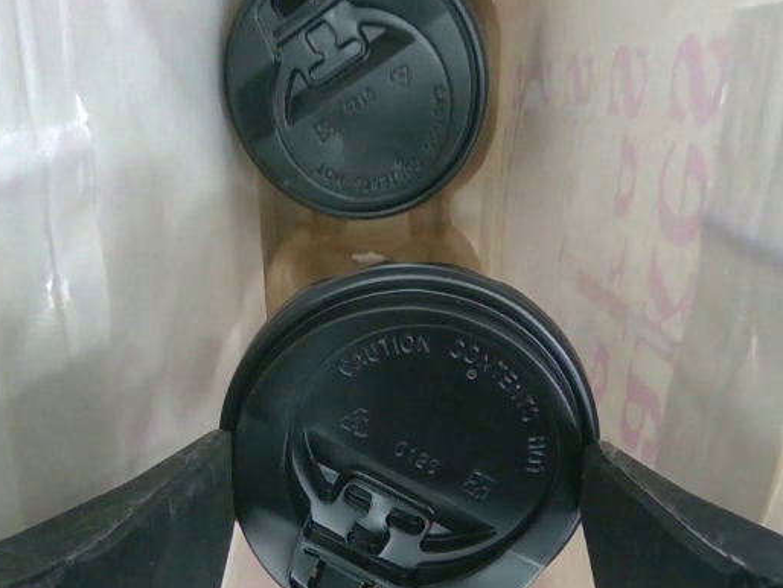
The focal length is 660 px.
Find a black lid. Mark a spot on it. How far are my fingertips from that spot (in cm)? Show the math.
Where the fingertips would meet: pixel (408, 448), depth ≈ 14.9 cm
Black lid: pixel (355, 70), depth ≈ 20.5 cm
Forward = object depth - fingertip depth = 20.5 - 14.9 = 5.6 cm
Right of the fingertips ≈ -1.8 cm
Down from the fingertips ≈ -11.1 cm
Total distance = √(forward² + right² + down²) = √(5.6² + (-1.8)² + (-11.1)²) = 12.6 cm
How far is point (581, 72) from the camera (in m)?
0.198
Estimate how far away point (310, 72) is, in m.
0.204
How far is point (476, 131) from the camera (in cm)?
21.8
